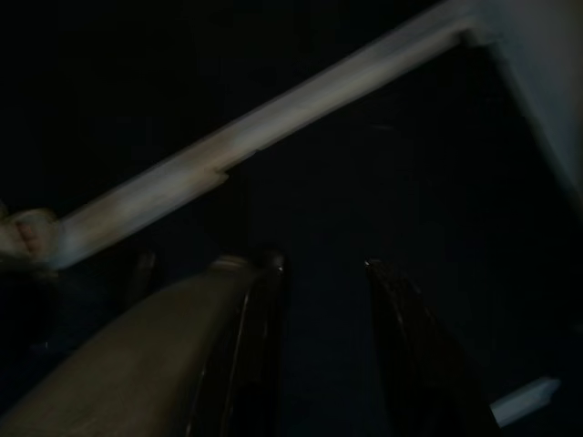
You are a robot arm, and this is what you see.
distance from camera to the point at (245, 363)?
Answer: 0.069 m
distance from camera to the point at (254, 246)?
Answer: 0.627 m
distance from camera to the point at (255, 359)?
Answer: 0.070 m
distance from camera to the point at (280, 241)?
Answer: 0.625 m
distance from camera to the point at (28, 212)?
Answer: 0.619 m
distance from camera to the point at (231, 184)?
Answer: 0.630 m
